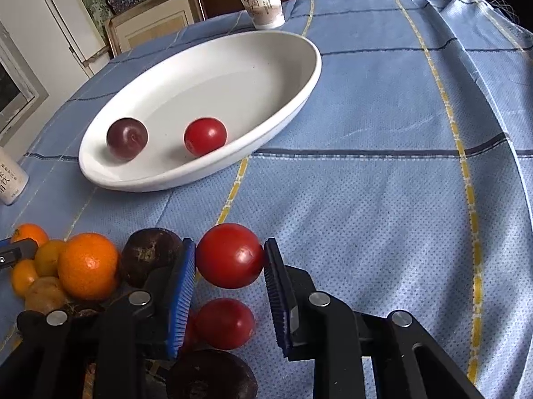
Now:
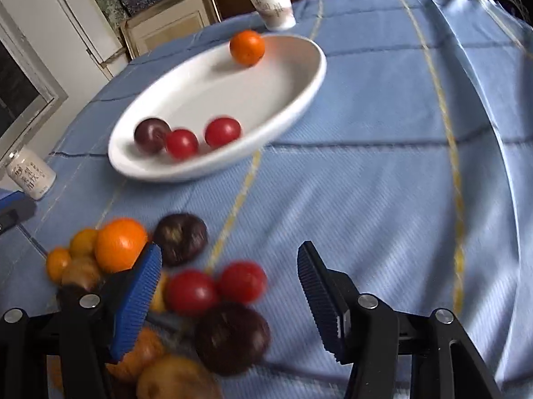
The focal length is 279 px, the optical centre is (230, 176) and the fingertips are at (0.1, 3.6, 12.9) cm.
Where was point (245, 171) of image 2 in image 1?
[230, 180]
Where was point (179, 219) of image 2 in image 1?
[152, 235]
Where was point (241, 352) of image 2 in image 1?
out of view
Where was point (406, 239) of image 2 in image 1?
[417, 263]
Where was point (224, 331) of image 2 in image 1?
[201, 383]
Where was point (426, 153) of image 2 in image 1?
[435, 163]
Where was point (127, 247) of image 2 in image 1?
[92, 267]
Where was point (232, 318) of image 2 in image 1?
[211, 368]
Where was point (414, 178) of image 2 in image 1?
[422, 191]
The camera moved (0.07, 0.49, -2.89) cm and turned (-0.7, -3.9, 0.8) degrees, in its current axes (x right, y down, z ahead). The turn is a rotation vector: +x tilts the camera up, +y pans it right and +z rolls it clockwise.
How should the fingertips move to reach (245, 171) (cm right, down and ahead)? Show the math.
In image 1: (230, 180)
Lens distortion: small
Without the rotation = (230, 180) rotated by (0.7, 3.9, -0.8) degrees = (249, 176)
Disparity in y = 176 − 171 = 5 px, too small to triangulate
Depth by eye ≈ 23.2 cm
Right of the camera = (x − centre x) × depth ÷ focal length = (245 − 230) × 23.2 ÷ 279 = 1.2 cm
Down from the camera = (y − centre y) × depth ÷ focal length = (171 − 176) × 23.2 ÷ 279 = -0.4 cm
Offset = (right, down, depth) − fingertips = (1.2, -0.4, 23.2) − (0.1, 3.6, 12.9) = (1.1, -4.0, 10.3) cm
Between the fingers? no
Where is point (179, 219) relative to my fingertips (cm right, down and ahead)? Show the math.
In image 1: (152, 235)
Lens distortion: too large to triangulate
Depth by eye ≈ 19.6 cm
Right of the camera = (x − centre x) × depth ÷ focal length = (179 − 230) × 19.6 ÷ 279 = -3.6 cm
Down from the camera = (y − centre y) × depth ÷ focal length = (219 − 176) × 19.6 ÷ 279 = 3.0 cm
Offset = (right, down, depth) − fingertips = (-3.6, 3.0, 19.6) − (0.1, 3.6, 12.9) = (-3.7, -0.6, 6.7) cm
Between the fingers? no
